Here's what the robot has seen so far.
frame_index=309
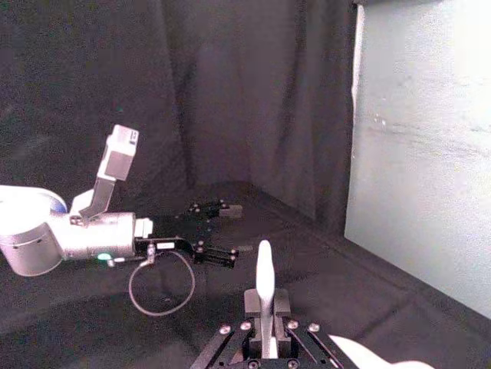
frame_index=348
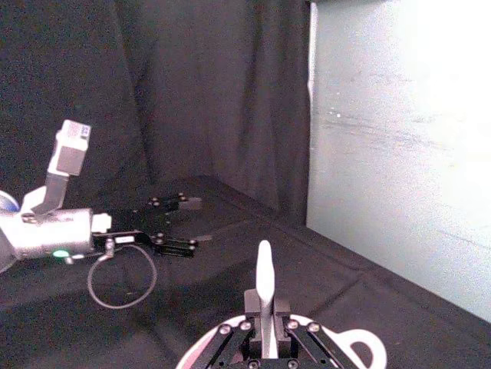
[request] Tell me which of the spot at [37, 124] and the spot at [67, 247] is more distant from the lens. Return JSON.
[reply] {"answer": "spot at [37, 124]"}
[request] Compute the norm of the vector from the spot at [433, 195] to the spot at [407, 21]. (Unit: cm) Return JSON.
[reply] {"answer_cm": 39.7}
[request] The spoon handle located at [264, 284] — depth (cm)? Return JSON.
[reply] {"answer_cm": 14.5}
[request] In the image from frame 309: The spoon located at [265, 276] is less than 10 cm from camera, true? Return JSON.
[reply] {"answer": false}
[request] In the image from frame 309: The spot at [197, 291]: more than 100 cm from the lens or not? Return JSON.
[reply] {"answer": false}
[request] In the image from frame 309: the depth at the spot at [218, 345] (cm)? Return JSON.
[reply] {"answer_cm": 11.3}
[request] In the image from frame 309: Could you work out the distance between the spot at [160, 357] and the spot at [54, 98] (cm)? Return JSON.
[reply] {"answer_cm": 62.2}
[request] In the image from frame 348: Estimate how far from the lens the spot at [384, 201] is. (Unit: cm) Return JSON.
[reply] {"answer_cm": 81.1}
